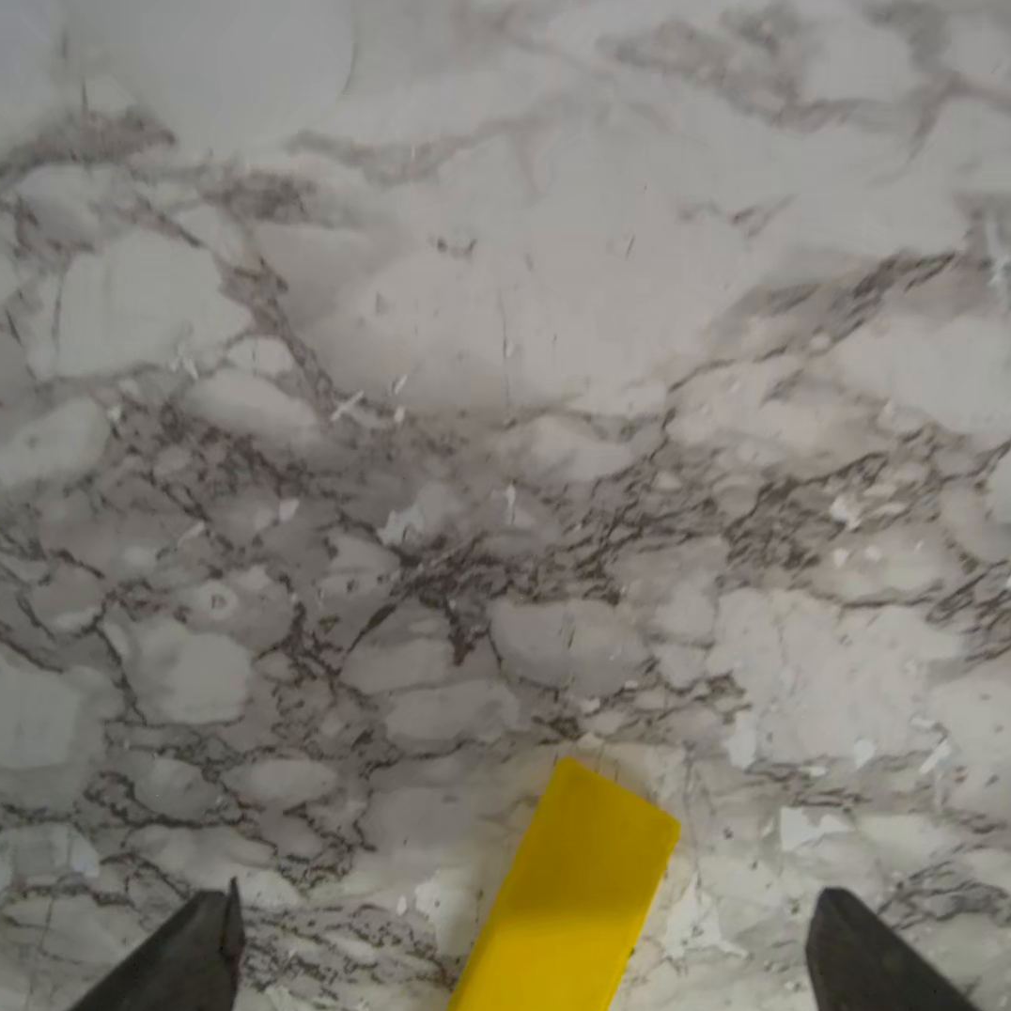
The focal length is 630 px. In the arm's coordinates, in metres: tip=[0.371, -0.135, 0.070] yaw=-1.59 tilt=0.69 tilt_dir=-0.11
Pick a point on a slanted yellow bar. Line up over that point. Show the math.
Slanted yellow bar: at (561, 951)
Spot straight below the gripper: (492, 836)
Gap right in the image ≈ 0.014 m
Gap up in the image ≈ -0.020 m
Image right, in the arm's axes = (cos(yaw), sin(yaw)) = (cos(-1.59), sin(-1.59)) = (-0.019, -1.000)
Image up, in the arm's axes = (-sin(yaw), cos(yaw)) = (1.000, -0.019)
Move = gap right × image right + gap up × image up = 0.014 × (-0.019, -1.000) + (-0.020) × (1.000, -0.019) = (-0.020, -0.014) m
New position = tip + move = (0.371, -0.135) + (-0.020, -0.014) = (0.351, -0.149) m
Length of the move = √((-0.020)² + (-0.014)²) = 0.024 m
Lined up before moving (within 0.02 m)? 0.024 ≥ 0.02, so no
